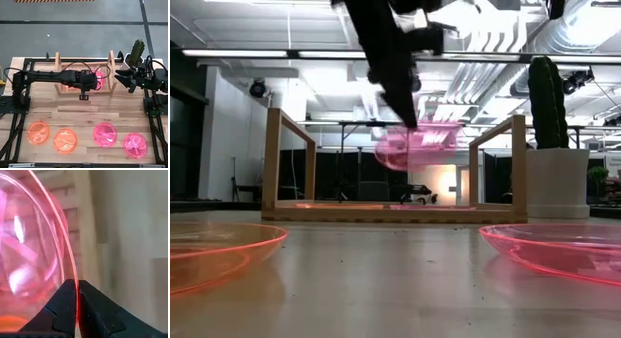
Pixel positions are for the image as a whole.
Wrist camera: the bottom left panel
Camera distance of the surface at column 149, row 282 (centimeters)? I'd estimate 23.7cm.
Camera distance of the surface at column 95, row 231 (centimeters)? I'd estimate 24.9cm.
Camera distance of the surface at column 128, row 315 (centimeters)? I'd estimate 7.1cm.
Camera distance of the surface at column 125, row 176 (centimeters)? I'd estimate 24.5cm.
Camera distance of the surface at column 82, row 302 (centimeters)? I'd estimate 8.6cm.
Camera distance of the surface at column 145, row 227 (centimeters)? I'd estimate 24.0cm.
